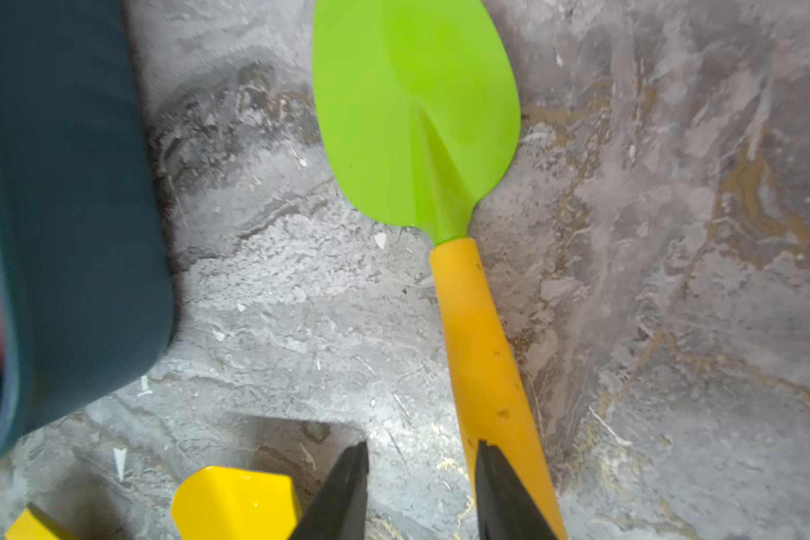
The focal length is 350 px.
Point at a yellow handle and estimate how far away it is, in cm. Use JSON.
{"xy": [492, 406], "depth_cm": 10.7}
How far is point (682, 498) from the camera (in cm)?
12.0
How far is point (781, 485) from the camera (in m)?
0.112
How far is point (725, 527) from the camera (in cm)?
11.7
